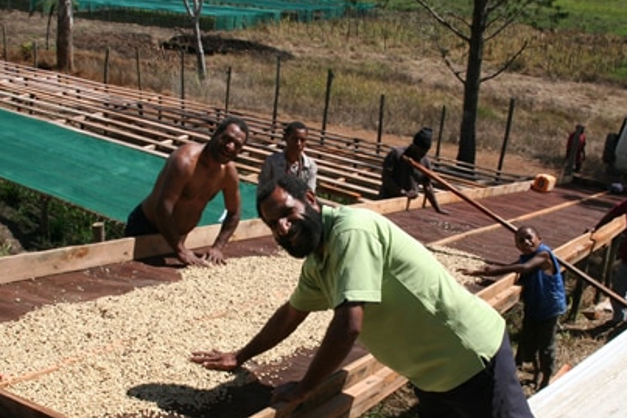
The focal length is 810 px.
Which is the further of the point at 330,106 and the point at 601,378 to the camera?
the point at 330,106

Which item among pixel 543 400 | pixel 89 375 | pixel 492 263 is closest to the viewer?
pixel 89 375

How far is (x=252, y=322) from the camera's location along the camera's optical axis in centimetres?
404

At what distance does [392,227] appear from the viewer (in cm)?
271

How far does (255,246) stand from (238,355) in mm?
2323

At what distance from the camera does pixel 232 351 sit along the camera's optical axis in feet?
11.7

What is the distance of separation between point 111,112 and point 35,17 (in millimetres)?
26470

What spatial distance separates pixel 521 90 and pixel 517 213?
20.2 metres

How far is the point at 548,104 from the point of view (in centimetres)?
2566

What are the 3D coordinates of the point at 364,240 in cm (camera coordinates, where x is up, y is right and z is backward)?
(-10, 16, -256)

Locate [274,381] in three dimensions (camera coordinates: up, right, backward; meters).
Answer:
(-0.75, -0.17, -3.47)

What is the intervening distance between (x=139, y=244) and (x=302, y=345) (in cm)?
136

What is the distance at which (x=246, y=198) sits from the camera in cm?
868

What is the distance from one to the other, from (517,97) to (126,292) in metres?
24.0

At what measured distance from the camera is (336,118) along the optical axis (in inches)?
824

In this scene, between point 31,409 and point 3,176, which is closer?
point 31,409

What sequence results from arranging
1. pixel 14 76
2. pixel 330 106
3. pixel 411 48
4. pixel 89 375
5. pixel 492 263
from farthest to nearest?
pixel 411 48 > pixel 330 106 > pixel 14 76 > pixel 492 263 > pixel 89 375

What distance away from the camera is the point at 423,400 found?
9.58 ft

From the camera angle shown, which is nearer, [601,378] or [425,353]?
[425,353]

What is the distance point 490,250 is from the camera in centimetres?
647

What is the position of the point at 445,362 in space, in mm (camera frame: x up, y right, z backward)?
(-525, 451, -2715)

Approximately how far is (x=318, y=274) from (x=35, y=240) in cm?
675

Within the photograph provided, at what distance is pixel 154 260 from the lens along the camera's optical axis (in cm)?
482
